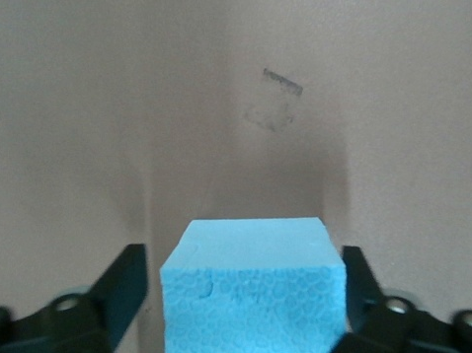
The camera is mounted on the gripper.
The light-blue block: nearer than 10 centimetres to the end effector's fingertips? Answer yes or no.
yes
